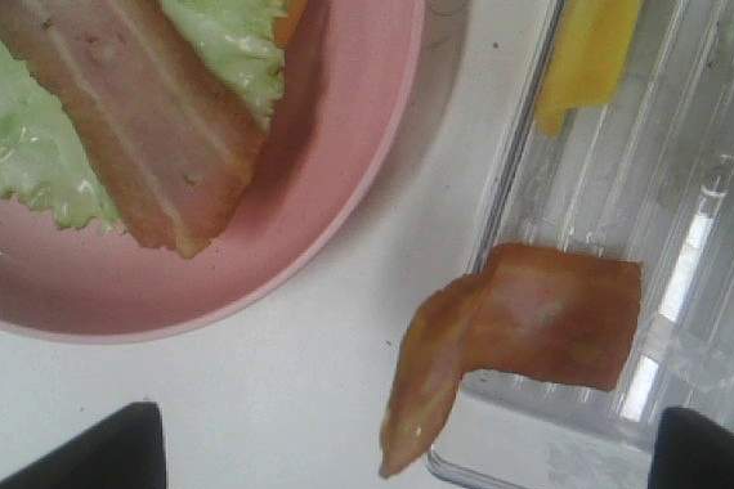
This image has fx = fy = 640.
When the pink plate at (71,286) is moved to the bacon strip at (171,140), is the motion up or down in the image?
Answer:
up
Which lateral direction in the image, right or left, should the pink plate at (71,286) be shifted to align with the gripper?
Answer:
right
Is the bacon strip right or left of the gripper's fingertips from this viewpoint?
Answer:
left
If the gripper were moved 4 cm forward, would its fingertips pass beyond the pink plate at (71,286)? True or false?
Answer:
False
